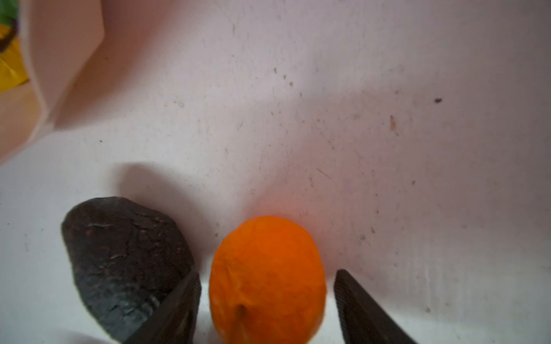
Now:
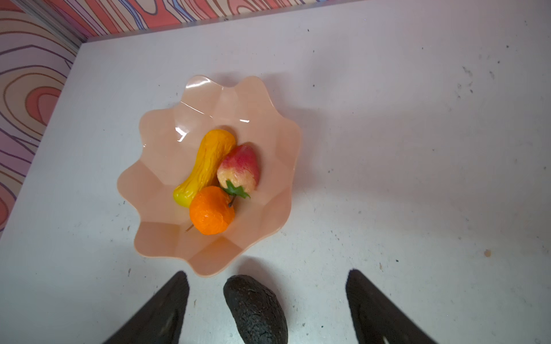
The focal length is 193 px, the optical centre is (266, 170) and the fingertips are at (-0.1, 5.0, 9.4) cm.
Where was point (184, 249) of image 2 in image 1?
out of view
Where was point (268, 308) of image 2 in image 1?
[125, 256]
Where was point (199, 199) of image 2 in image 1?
out of view
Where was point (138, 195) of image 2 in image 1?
out of view
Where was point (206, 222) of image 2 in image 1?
out of view
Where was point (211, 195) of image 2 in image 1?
out of view
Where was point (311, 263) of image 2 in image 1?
[239, 151]
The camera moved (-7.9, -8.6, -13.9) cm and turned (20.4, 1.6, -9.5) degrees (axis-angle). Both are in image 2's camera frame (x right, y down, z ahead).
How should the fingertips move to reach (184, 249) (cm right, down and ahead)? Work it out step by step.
Same point in image 1: out of view, so can't triangulate
Depth by eye ≈ 24.7 cm
Right of the camera ≈ -10.5 cm
Down from the camera ≈ 9.4 cm
Offset = (right, down, depth) - fingertips = (-10.5, 9.4, 24.7) - (-0.1, 5.0, 9.4) = (-10.4, 4.4, 15.3) cm
Would closing now pinch that exact spot? no
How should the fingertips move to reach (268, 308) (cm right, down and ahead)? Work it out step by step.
Same point in image 1: (125, 256)
Lens distortion: small
With the camera's turn undone = (125, 256) rotated by (-20.4, -1.6, 9.5) degrees = (57, 326)
Parallax in x = 57 - 268 = -211 px
Pixels from centre = 57 - 266 = -209 px
Depth = (focal length · move right - pixels from centre · move ahead) / parallax = (193 · (-7.9) - (-209) · (-13.9)) / (-211) = (-1524.7 - 2905.1) / (-211) = -4429.8 / (-211) = 21.0 cm
Right of the camera ≈ 0.1 cm
Down from the camera ≈ 14.1 cm
Offset = (right, down, depth) - fingertips = (0.1, 14.1, 21.0) - (-0.1, 5.0, 9.4) = (0.2, 9.1, 11.6) cm
Would closing now pinch that exact spot? no
